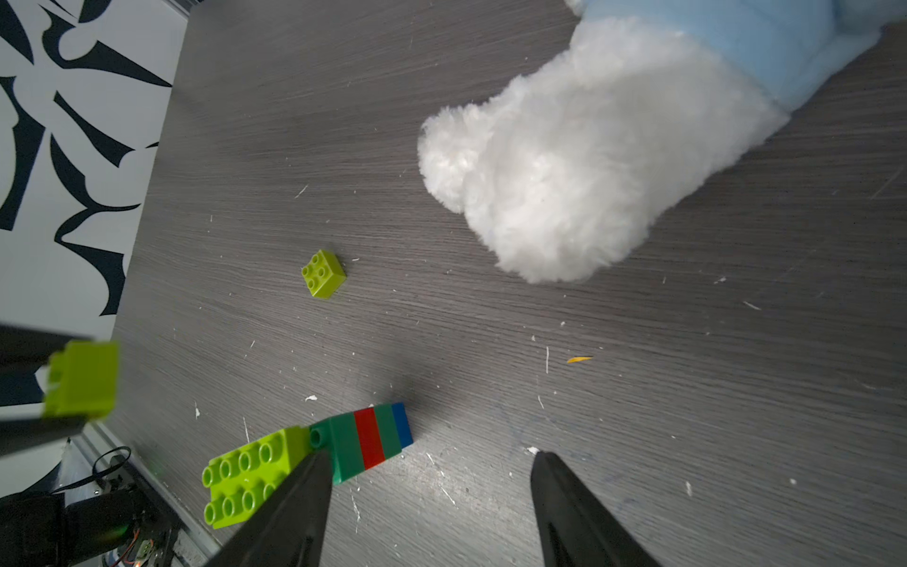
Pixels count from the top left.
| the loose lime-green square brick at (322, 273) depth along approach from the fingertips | 8.7 inches |
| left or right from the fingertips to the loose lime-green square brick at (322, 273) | left |
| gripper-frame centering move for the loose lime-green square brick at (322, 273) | 4.5 inches to the left, 1.6 inches down |
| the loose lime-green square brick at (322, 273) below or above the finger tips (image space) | above |
